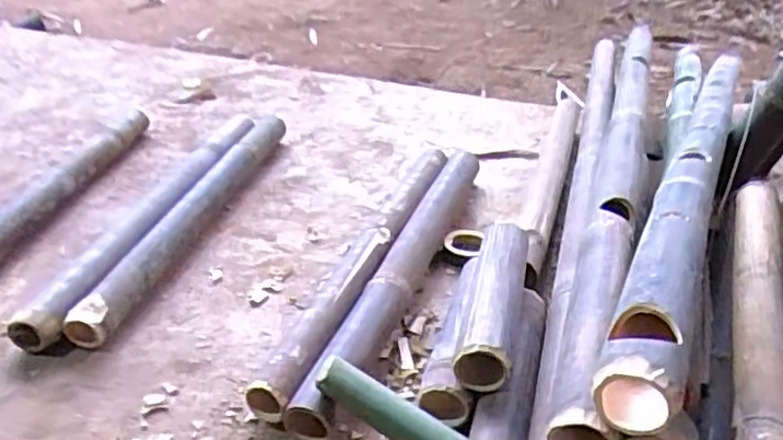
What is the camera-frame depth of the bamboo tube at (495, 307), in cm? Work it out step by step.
Edges: (513, 222), (476, 392)
Actual size parallel to the image plane ≈ 20.3 cm
Size in pixels = √((513 − 476)² + (392 − 222)²) = 174 px
Focal length ≈ 680 px
Depth = focal length × actual size ÷ size in pixels = 680 × 20.3 ÷ 174 = 79.3 cm
